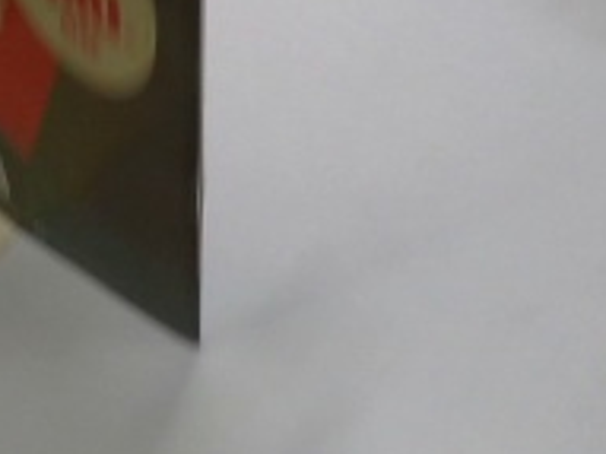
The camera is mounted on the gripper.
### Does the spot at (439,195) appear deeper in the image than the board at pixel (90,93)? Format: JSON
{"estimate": true}

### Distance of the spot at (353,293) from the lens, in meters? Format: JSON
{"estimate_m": 0.230}

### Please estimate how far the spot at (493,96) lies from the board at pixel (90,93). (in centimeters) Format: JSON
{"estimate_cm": 18.6}

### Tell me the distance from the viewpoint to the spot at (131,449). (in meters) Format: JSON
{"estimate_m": 0.191}

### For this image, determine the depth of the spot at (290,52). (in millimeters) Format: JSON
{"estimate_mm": 298}

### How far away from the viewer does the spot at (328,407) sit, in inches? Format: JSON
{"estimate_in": 8.1}

